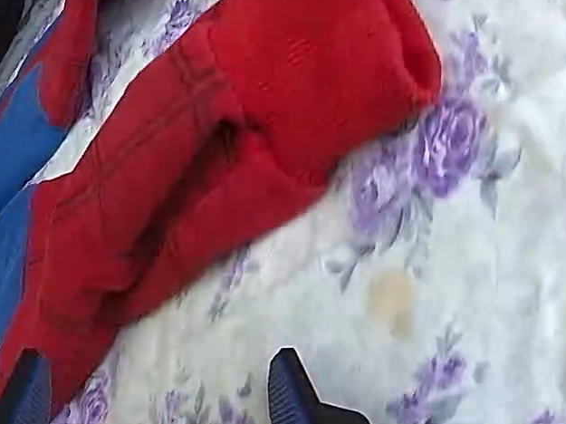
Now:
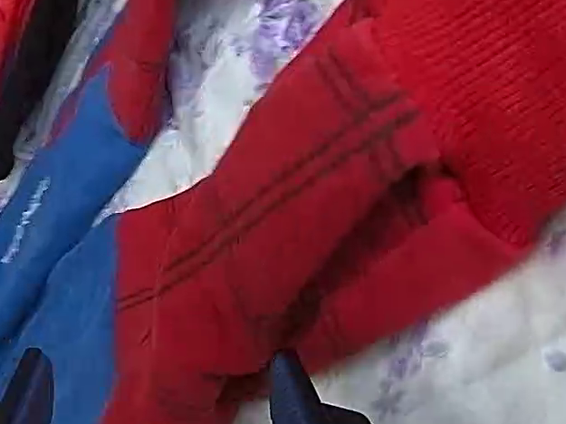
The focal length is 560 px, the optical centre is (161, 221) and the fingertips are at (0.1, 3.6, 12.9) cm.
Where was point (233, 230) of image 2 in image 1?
[100, 178]
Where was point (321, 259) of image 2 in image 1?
[161, 196]
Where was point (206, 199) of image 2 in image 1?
[88, 159]
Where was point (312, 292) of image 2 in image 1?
[160, 225]
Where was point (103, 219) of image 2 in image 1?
[21, 193]
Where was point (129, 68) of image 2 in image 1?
[58, 64]
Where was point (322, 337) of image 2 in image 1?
[168, 261]
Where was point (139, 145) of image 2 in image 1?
[60, 130]
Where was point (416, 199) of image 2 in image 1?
[233, 150]
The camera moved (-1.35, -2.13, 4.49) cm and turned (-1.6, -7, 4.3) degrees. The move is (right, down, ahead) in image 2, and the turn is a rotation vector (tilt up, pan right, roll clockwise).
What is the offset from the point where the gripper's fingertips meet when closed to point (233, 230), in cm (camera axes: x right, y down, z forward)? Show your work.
Same point in image 1: (100, 178)
Lens distortion: small
With the camera's turn undone = (100, 178) rotated by (1.6, 7, -4.3) degrees = (165, 165)
Parallax in x = 165 - 233 = -68 px
Pixels from centre = 165 - 161 = 4 px
Depth = (focal length * move right - pixels from centre * move ahead) / parallax = (560 * (-1.35) - 4 * 4.49) / (-68) = (-756 - 17.96) / (-68) = -773.96 / (-68) = 11.4 cm
Right of the camera = (x - centre x) * depth / focal length = (233 - 161) * 11.4 / 560 = 1.5 cm
Down from the camera = (y - centre y) * depth / focal length = (230 - 221) * 11.4 / 560 = 0.2 cm
From the fingertips = (right, down, depth) - fingertips = (1.5, 0.2, 11.4) - (0.1, 3.6, 12.9) = (1.4, -3.4, -1.5) cm
Between the fingers? no
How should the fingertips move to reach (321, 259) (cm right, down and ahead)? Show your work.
Same point in image 1: (161, 196)
Lens distortion: small
With the camera's turn undone = (161, 196) rotated by (1.6, 7, -4.3) degrees = (227, 178)
Parallax in x = 227 - 321 = -94 px
Pixels from centre = 227 - 161 = 66 px
Depth = (focal length * move right - pixels from centre * move ahead) / parallax = (560 * (-1.35) - 66 * 4.49) / (-94) = (-756 - 296.34) / (-94) = -1052.34 / (-94) = 11.2 cm
Right of the camera = (x - centre x) * depth / focal length = (321 - 161) * 11.2 / 560 = 3.2 cm
Down from the camera = (y - centre y) * depth / focal length = (259 - 221) * 11.2 / 560 = 0.8 cm
From the fingertips = (right, down, depth) - fingertips = (3.2, 0.8, 11.2) - (0.1, 3.6, 12.9) = (3.1, -2.8, -1.7) cm
Between the fingers? no
